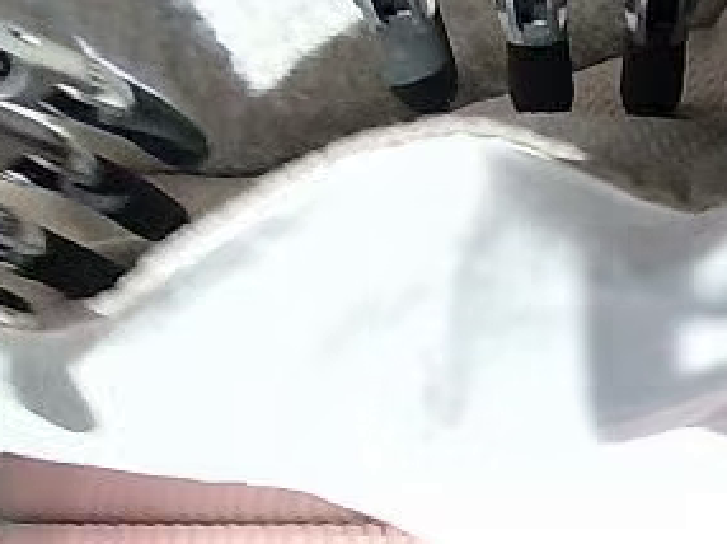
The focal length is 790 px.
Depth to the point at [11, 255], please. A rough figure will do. About 206 millimeters.
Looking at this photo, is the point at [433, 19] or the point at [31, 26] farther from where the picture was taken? The point at [31, 26], by depth.
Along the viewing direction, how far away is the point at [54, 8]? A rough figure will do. Depth: 220 millimeters.
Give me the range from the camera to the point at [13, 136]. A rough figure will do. Depth: 193 millimeters.
